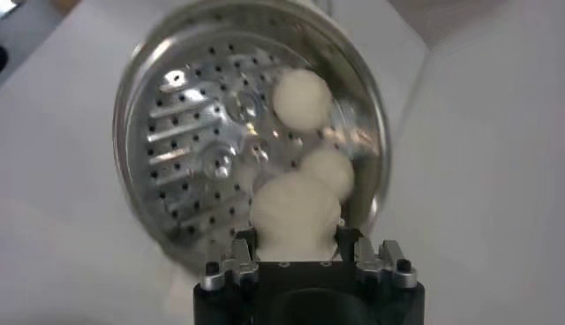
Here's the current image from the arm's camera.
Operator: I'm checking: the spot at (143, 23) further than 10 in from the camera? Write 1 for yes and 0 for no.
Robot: 1
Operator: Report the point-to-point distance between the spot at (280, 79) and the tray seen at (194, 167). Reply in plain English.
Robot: I get 5.9 in.
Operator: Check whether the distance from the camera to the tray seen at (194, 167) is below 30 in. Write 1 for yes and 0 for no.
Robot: 1
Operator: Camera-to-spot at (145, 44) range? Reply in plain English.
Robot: Depth: 9.6 in.
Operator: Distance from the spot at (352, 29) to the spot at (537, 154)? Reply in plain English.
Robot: It comes to 16.4 in.
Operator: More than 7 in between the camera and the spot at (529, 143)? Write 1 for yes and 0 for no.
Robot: 1
